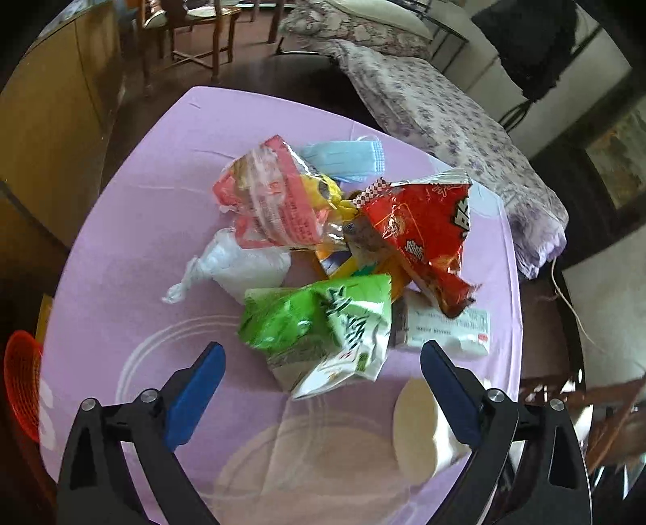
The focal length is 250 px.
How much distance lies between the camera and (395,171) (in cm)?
24.9

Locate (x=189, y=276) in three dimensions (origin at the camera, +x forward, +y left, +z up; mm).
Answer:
(138, 83, -1)

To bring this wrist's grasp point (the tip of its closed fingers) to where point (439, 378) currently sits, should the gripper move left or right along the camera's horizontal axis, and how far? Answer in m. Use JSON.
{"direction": "right", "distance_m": 0.048}

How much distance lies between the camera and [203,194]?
181mm

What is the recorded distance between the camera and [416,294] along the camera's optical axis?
0.182 metres

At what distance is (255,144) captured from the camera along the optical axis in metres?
0.211

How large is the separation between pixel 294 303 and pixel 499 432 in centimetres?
9.5

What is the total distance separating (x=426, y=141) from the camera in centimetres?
62.7

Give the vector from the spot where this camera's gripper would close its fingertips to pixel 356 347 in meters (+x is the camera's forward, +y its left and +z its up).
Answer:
(0.001, -0.018, -0.005)

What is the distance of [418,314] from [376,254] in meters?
0.056

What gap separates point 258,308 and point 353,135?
0.766ft

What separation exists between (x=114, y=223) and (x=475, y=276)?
352 millimetres

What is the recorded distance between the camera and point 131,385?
0.120 metres

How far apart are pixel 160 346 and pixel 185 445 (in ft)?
0.234

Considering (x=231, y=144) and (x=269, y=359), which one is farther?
(x=231, y=144)

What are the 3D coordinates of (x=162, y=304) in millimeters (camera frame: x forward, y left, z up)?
(146, 113, -21)

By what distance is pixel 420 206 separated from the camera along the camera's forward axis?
0.520 ft

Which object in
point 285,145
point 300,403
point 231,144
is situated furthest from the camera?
point 231,144

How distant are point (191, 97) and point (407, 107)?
26.62 inches

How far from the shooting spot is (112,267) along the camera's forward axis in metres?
0.141

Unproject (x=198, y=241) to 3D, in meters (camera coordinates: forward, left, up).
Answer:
(0.168, 0.094, 0.025)

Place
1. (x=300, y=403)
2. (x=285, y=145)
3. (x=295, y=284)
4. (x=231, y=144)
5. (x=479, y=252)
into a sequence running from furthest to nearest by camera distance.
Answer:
1. (x=479, y=252)
2. (x=231, y=144)
3. (x=295, y=284)
4. (x=300, y=403)
5. (x=285, y=145)

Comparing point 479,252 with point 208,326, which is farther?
point 479,252

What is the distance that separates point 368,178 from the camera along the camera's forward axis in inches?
9.15

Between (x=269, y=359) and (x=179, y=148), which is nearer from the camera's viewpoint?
(x=269, y=359)

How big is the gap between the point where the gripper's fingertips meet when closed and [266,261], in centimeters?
6.1

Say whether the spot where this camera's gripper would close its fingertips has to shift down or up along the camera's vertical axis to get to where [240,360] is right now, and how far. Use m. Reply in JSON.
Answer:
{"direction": "down", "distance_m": 0.021}
